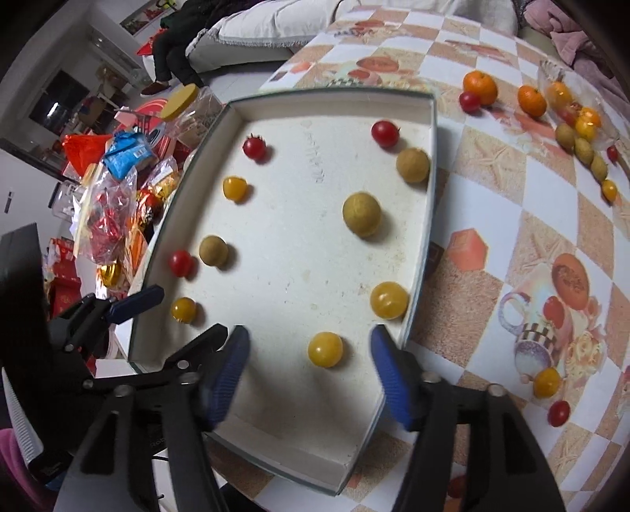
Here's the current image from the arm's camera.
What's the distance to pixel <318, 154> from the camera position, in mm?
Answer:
Roughly 189mm from the viewpoint.
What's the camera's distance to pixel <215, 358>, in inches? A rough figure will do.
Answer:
It's about 4in away.
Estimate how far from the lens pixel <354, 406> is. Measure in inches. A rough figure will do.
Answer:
It's 5in away.
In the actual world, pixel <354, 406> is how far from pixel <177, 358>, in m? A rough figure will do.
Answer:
They're about 0.11m apart.
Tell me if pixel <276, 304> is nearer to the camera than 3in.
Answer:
No.
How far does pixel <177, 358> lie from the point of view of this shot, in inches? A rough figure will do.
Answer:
5in.
